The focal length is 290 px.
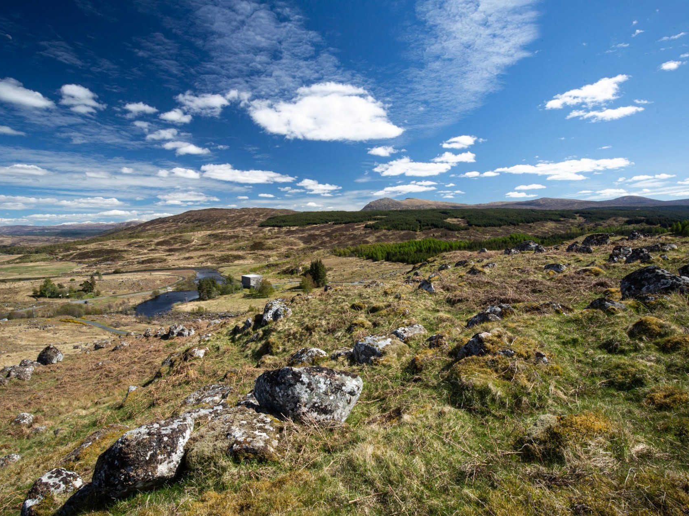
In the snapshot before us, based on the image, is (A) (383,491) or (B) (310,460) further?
(B) (310,460)

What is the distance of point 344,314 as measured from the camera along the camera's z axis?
59.9ft

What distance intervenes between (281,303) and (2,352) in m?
31.1

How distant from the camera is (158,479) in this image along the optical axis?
585 centimetres

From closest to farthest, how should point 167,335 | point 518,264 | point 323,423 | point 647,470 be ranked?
point 647,470 < point 323,423 < point 518,264 < point 167,335

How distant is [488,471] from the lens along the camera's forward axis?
5.04 metres

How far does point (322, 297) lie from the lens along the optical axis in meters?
23.6

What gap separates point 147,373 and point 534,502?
76.2 feet

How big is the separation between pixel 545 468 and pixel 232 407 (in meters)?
7.61

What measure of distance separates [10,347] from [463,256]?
5301 centimetres

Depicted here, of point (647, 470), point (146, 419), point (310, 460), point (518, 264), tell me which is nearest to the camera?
point (647, 470)

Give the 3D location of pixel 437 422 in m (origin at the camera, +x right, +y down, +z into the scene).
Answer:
(2.09, 3.72, 6.55)

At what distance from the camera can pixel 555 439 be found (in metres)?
5.32

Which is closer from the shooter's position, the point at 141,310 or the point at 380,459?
the point at 380,459

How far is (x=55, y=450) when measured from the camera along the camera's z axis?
38.0ft

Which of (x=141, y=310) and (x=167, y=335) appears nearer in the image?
(x=167, y=335)

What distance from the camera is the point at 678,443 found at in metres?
4.89

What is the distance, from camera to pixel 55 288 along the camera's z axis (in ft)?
244

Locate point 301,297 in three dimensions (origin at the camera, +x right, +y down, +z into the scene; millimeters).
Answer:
(-3605, 3406, 24446)

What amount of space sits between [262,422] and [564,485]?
6.00 meters

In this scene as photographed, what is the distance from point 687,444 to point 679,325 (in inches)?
231

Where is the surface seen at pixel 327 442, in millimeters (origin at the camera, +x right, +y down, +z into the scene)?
(-374, 4184, 6581)

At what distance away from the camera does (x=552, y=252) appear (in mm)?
31429
